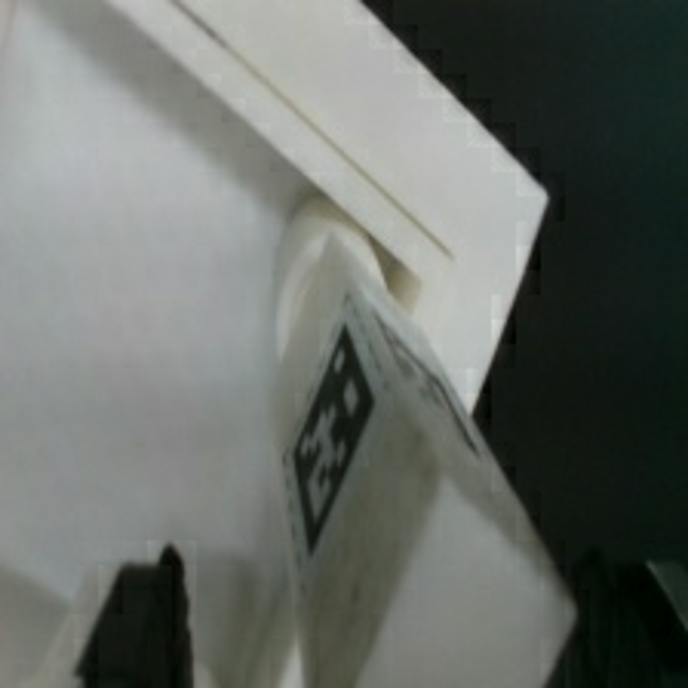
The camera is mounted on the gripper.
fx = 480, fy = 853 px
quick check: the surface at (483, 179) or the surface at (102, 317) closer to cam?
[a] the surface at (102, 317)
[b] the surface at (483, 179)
b
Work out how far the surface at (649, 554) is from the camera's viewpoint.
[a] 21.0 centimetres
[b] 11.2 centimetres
a
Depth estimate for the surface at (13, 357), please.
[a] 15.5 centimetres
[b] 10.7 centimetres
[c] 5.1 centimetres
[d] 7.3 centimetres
a
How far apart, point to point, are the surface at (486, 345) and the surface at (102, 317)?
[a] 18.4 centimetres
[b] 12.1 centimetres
b
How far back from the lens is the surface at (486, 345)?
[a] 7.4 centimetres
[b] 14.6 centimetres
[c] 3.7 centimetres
b
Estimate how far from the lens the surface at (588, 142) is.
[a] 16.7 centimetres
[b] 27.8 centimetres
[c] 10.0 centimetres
a
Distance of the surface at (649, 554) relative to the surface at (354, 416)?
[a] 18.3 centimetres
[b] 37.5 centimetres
a
